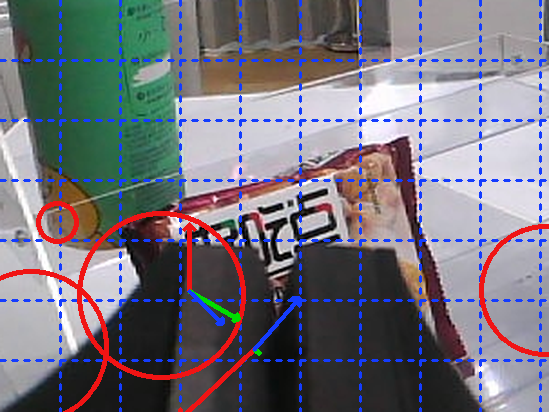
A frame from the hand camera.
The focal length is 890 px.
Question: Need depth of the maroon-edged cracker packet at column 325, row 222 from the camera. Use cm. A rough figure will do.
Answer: 39 cm

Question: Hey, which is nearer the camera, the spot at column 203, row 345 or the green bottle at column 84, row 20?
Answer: the spot at column 203, row 345

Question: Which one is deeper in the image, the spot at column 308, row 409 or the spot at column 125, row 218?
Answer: the spot at column 125, row 218

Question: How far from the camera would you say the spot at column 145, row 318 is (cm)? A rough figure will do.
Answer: 10 cm

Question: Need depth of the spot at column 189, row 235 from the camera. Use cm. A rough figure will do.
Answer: 36 cm

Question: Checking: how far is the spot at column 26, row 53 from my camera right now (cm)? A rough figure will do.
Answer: 37 cm

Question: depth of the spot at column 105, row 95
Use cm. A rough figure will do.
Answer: 37 cm

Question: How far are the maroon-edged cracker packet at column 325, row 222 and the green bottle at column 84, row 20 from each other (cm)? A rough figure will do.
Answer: 13 cm

